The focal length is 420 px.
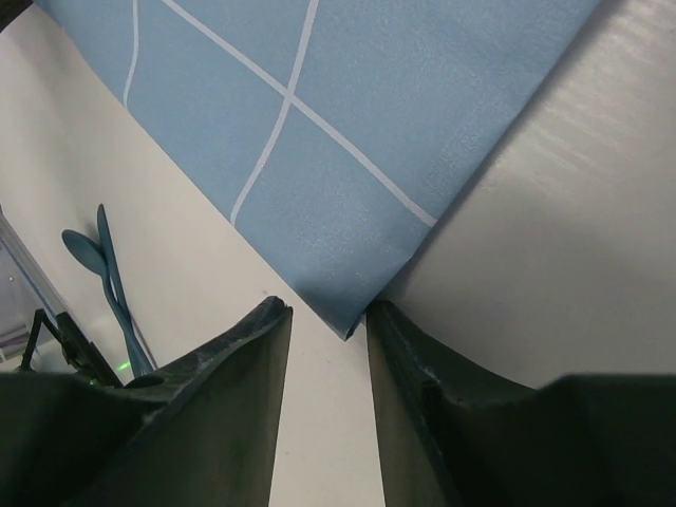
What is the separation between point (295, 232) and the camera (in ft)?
0.506

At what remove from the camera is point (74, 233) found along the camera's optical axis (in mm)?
312

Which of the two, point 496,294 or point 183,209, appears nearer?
point 496,294

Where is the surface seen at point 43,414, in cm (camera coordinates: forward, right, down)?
(3.1, -2.2, 1.3)

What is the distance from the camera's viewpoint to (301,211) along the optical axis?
14.9cm

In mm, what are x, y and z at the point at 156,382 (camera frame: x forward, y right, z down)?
(72, -31, 23)

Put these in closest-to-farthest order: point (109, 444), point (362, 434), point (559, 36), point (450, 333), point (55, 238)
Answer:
point (109, 444) → point (559, 36) → point (450, 333) → point (362, 434) → point (55, 238)

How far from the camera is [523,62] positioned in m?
0.092

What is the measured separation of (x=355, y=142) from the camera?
126 millimetres

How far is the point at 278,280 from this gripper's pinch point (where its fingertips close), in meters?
0.044

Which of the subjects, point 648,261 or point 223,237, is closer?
point 648,261

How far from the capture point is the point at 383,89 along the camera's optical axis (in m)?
0.116

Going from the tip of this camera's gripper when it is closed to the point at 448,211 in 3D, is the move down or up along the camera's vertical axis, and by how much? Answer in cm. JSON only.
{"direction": "up", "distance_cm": 3.0}

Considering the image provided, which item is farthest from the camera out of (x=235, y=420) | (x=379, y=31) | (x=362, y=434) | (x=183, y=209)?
(x=183, y=209)

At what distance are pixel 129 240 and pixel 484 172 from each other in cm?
24.9

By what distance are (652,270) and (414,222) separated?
5.9 cm

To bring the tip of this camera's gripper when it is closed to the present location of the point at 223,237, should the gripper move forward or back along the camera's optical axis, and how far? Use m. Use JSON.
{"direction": "forward", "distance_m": 0.053}

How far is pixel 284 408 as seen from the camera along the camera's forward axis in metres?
0.223

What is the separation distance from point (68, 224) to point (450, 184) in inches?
14.15

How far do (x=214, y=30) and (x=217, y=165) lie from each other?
0.164 ft

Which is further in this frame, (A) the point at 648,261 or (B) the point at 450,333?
(B) the point at 450,333

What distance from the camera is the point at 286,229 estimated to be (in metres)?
0.157

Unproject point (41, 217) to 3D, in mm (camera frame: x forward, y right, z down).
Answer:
(407, -291, -33)

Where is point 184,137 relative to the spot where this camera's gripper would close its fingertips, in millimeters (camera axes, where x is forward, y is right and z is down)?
(27, -62, -67)

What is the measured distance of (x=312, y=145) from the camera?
0.449ft

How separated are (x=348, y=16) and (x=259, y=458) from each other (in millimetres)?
116

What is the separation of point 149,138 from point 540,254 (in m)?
0.194
